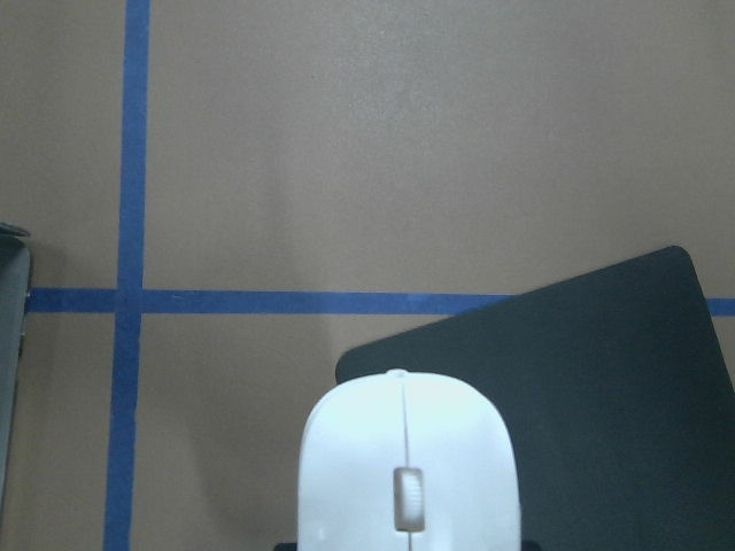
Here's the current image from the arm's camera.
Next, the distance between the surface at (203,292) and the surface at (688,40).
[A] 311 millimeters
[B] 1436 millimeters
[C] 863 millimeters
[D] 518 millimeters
[A]
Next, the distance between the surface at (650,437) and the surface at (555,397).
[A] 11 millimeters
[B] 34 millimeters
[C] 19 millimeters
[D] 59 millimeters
[D]
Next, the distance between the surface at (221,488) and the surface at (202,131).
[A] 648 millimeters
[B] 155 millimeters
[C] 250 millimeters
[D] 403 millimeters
[B]
